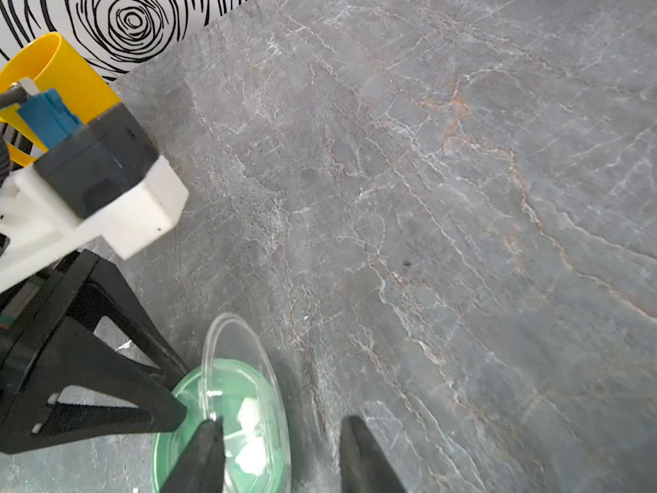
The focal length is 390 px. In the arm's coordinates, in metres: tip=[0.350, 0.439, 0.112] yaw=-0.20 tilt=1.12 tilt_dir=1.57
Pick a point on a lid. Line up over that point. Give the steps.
Lid: at (257, 438)
Spot straight below the gripper: (363, 468)
Offset right in the image ~ -0.046 m
Offset up in the image ~ 0.010 m
Image right, in the arm's axes = (cos(yaw), sin(yaw)) = (cos(-0.20), sin(-0.20)) = (0.980, -0.199)
Image up, in the arm's axes = (-sin(yaw), cos(yaw)) = (0.199, 0.980)
Move = offset right * image right + offset up * image up = -0.046 * (0.980, -0.199) + 0.010 * (0.199, 0.980) = (-0.043, 0.019) m
New position = tip + move = (0.350, 0.439) + (-0.043, 0.019) = (0.307, 0.458) m
Length of the move = sqrt((-0.043)**2 + 0.019**2) = 0.047 m
Lined up before moving (within 0.02 m)? 0.047 >= 0.02, so no
